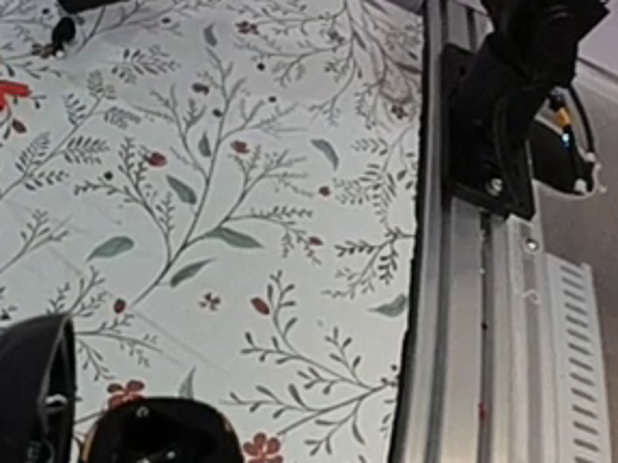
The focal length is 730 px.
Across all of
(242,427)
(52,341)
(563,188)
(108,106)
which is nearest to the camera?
(52,341)

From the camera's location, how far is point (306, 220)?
413 millimetres

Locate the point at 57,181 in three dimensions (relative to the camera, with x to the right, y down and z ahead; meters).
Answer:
(-0.130, -0.026, 0.365)

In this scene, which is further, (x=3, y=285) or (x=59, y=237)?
(x=59, y=237)

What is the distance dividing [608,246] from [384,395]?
25.1 centimetres

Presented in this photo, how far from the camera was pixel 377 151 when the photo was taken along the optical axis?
0.48 meters

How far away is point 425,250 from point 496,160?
0.11 meters

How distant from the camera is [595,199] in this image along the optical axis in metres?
0.55

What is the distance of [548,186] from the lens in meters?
0.53

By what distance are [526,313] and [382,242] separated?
0.10 m

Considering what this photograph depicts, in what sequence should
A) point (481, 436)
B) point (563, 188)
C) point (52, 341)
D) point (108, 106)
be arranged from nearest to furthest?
1. point (52, 341)
2. point (481, 436)
3. point (108, 106)
4. point (563, 188)

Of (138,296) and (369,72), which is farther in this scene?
(369,72)

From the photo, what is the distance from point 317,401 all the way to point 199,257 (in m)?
0.09

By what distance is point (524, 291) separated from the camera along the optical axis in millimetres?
438

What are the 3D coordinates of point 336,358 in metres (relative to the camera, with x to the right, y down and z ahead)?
(0.014, 0.061, 0.354)

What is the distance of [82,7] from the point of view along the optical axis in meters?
0.38

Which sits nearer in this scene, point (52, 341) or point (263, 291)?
point (52, 341)

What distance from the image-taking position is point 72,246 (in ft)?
1.12

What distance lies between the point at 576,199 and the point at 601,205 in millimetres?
28

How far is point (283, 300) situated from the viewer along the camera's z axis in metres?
0.37

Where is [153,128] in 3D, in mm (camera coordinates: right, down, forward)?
(-90, -61, 420)

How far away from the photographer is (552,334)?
42.2 cm

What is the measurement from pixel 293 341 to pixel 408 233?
0.12 m
